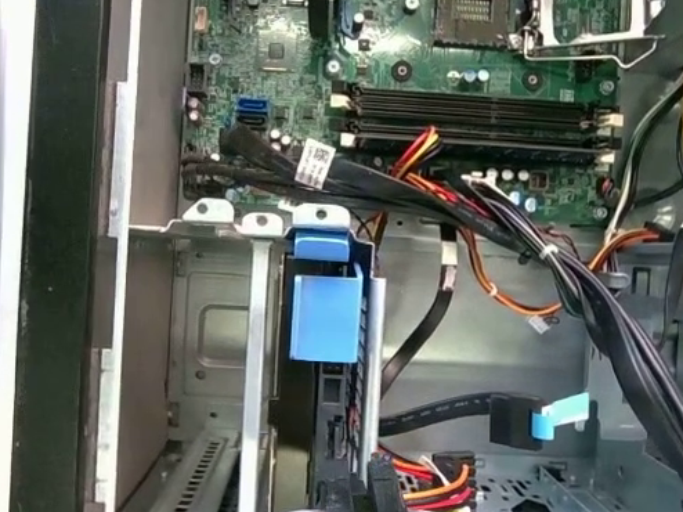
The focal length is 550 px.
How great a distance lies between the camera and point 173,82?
0.282 metres

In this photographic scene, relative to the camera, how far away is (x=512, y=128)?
0.309m

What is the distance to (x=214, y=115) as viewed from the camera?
304 millimetres

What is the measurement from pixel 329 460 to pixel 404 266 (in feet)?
0.551

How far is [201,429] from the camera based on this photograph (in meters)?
0.315

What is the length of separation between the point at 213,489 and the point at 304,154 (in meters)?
0.151

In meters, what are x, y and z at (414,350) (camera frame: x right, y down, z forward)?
(0.037, 0.048, 0.281)

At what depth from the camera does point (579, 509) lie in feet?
0.896

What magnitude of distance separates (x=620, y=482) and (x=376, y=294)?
0.704 feet

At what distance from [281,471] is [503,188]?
0.208 meters

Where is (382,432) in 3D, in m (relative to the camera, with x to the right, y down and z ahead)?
(0.016, 0.072, 0.223)

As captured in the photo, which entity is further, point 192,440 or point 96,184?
point 192,440

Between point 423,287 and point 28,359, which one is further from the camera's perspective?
point 423,287

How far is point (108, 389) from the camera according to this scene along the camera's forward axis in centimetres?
15.5

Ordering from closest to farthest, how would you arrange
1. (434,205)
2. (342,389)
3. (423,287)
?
(342,389) → (434,205) → (423,287)

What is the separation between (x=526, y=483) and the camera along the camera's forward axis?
313 millimetres

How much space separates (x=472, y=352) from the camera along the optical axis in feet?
1.086

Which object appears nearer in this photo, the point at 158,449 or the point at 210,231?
the point at 210,231

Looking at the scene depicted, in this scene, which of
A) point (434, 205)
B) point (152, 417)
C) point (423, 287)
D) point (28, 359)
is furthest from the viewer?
point (423, 287)

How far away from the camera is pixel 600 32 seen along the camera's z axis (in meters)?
0.313

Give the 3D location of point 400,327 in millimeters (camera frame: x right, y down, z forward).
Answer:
(35, 42, 326)

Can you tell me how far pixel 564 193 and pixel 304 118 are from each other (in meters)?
0.154

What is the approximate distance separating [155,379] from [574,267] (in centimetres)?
21.2
